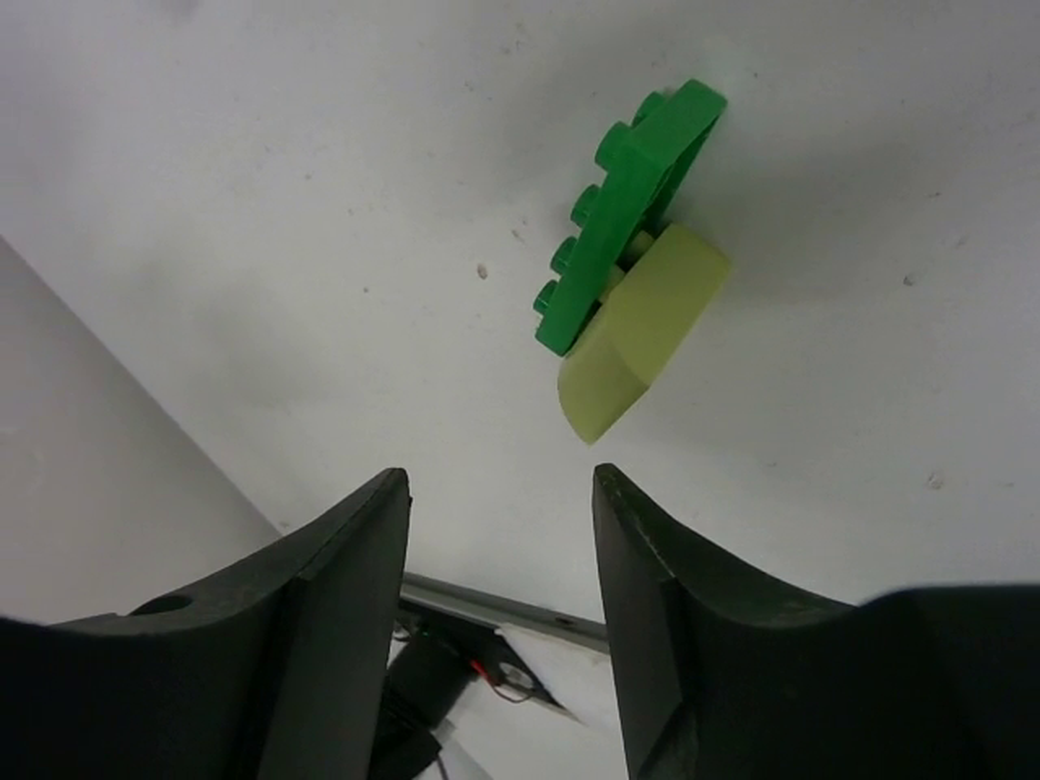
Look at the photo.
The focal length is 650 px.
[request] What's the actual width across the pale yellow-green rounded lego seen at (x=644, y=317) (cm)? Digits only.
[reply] 1.8
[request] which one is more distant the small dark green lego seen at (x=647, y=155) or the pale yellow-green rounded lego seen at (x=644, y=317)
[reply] pale yellow-green rounded lego
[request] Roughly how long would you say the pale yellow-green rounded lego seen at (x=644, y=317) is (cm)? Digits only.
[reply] 5.3
